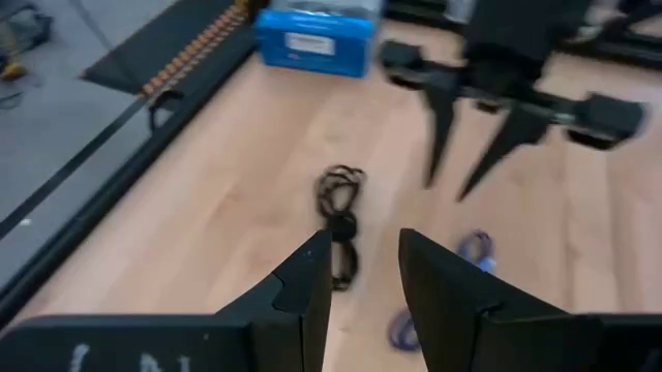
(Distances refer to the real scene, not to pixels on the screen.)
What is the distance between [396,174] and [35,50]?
275.9 centimetres

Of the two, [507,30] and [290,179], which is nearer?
[507,30]

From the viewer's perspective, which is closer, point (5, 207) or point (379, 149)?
point (379, 149)

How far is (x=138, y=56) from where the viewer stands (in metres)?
2.022

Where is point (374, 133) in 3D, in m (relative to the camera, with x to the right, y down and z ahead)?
(0.057, -0.076, 0.463)

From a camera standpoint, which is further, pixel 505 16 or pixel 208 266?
pixel 208 266

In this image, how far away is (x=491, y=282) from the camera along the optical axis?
0.222ft

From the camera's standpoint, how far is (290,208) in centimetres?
39.6

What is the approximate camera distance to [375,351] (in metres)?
0.306

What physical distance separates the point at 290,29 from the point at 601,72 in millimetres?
501

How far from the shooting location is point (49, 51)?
2.123 meters

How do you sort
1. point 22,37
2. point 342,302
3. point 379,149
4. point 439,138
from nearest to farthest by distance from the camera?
1. point 439,138
2. point 342,302
3. point 379,149
4. point 22,37

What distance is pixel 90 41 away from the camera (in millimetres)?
2177

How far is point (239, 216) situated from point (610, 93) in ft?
1.880

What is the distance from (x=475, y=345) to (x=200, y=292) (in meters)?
0.333

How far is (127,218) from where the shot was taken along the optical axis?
0.389m

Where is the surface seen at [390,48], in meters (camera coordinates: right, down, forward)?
(0.046, -0.115, 0.271)

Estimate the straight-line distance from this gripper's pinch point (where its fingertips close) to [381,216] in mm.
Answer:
282

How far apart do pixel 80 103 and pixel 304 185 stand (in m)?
2.028

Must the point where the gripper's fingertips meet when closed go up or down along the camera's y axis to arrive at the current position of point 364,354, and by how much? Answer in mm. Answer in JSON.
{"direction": "down", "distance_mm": 133}

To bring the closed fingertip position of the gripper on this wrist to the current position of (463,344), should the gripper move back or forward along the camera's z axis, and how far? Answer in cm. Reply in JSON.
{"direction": "back", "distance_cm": 4.7}

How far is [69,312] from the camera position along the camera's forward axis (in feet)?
1.077

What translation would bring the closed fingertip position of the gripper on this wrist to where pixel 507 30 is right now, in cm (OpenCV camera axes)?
(9.5, -11.6, 9.2)

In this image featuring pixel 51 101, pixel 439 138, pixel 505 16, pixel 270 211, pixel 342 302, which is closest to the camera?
pixel 505 16

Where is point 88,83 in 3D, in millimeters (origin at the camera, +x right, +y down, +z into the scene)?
(-1436, -621, 1939)

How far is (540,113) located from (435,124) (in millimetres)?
72

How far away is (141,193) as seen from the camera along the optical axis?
409mm
